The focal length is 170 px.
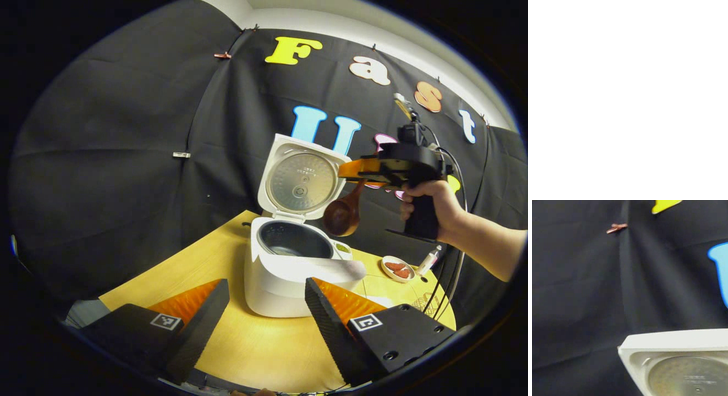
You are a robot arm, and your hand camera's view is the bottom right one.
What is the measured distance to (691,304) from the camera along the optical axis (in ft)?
2.012

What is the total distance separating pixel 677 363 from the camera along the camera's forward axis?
219mm

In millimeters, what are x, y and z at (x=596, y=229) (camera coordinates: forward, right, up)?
(908, -237, 447)

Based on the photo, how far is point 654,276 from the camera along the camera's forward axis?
2.506 feet

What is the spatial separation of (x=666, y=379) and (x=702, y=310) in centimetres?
41.4

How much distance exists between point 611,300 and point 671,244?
43.6 centimetres

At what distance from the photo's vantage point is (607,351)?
0.902 metres

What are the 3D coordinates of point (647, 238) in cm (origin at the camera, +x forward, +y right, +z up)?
(80.7, 5.9, 33.2)

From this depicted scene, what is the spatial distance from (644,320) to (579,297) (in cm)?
39.7

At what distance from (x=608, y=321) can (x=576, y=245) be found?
53.1cm

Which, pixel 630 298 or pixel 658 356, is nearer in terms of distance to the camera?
pixel 658 356

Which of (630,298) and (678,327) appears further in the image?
(630,298)

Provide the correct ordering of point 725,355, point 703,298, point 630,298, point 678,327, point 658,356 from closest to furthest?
1. point 725,355
2. point 658,356
3. point 703,298
4. point 678,327
5. point 630,298

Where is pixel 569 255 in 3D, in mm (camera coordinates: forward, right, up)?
(946, -386, 290)

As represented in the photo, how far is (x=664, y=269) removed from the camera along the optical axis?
72.1 centimetres

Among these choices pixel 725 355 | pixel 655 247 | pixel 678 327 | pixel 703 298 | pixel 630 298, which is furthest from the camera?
pixel 630 298

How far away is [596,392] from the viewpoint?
2.999ft

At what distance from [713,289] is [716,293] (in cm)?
2.3

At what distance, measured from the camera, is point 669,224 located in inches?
27.82

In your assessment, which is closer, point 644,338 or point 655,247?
point 644,338

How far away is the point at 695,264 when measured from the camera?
1.988 feet

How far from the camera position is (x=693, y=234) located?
0.598 metres

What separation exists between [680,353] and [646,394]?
0.144 metres
